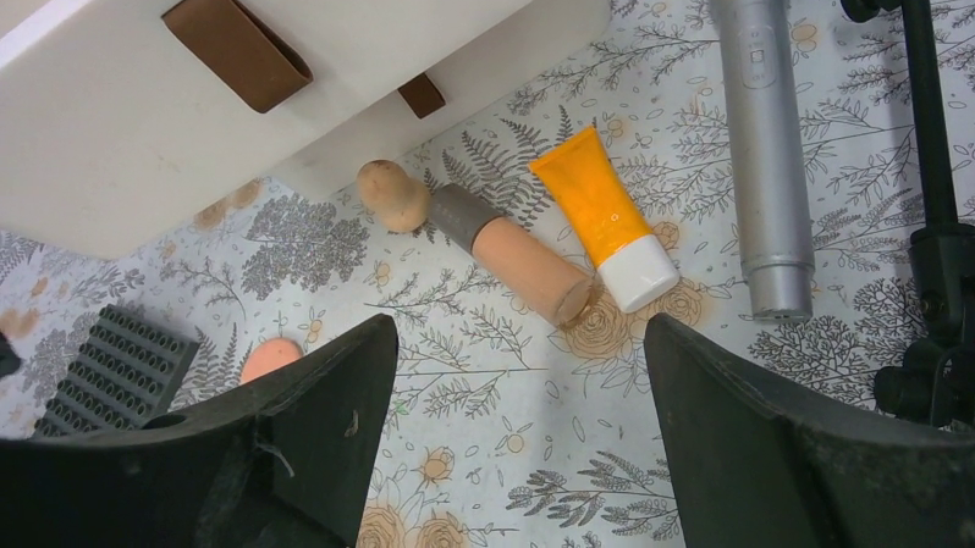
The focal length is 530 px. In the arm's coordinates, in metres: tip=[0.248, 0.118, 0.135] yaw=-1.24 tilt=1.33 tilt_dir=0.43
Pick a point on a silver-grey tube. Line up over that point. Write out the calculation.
Silver-grey tube: pixel (756, 4)
Spot straight below the gripper: (630, 402)
Gap right in the image ~ 0.094 m
Gap up in the image ~ 0.191 m
Image right, in the arm's axes = (cos(yaw), sin(yaw)) = (cos(-1.24), sin(-1.24)) = (0.325, -0.946)
Image up, in the arm's axes = (-sin(yaw), cos(yaw)) = (0.946, 0.325)
Move = gap right * image right + gap up * image up = 0.094 * (0.325, -0.946) + 0.191 * (0.946, 0.325) = (0.211, -0.027) m
Target = tip + move = (0.248, 0.118) + (0.211, -0.027) = (0.459, 0.091) m
Distance to move = sqrt(0.211**2 + (-0.027)**2) = 0.213 m
Lined up to begin with (within 0.02 m)? 0.213 >= 0.02, so no
